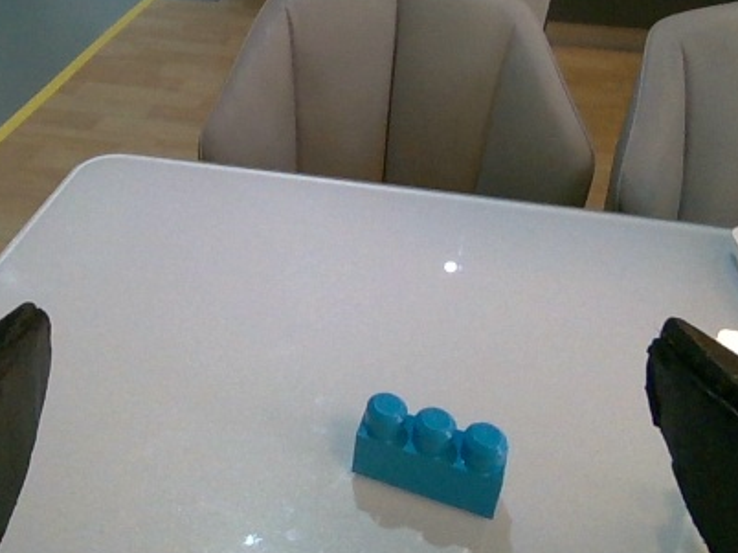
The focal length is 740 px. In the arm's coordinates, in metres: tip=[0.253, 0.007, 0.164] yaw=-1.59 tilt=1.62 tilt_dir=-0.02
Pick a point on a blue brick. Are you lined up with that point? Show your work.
Blue brick: at (432, 452)
Spot straight below the gripper: below the image
Offset right in the image ≈ 0.090 m
Offset up in the image ≈ 0.243 m
Image right, in the arm's axes = (cos(yaw), sin(yaw)) = (cos(-1.59), sin(-1.59)) = (-0.019, -1.000)
Image up, in the arm's axes = (-sin(yaw), cos(yaw)) = (1.000, -0.019)
Move = offset right * image right + offset up * image up = 0.090 * (-0.019, -1.000) + 0.243 * (1.000, -0.019) = (0.241, -0.095) m
Goal = tip + move = (0.253, 0.007) + (0.241, -0.095) = (0.494, -0.088) m
Distance to move = sqrt(0.241^2 + (-0.095)^2) = 0.259 m
Lined up (within 0.02 m)? 0.259 >= 0.02, so no
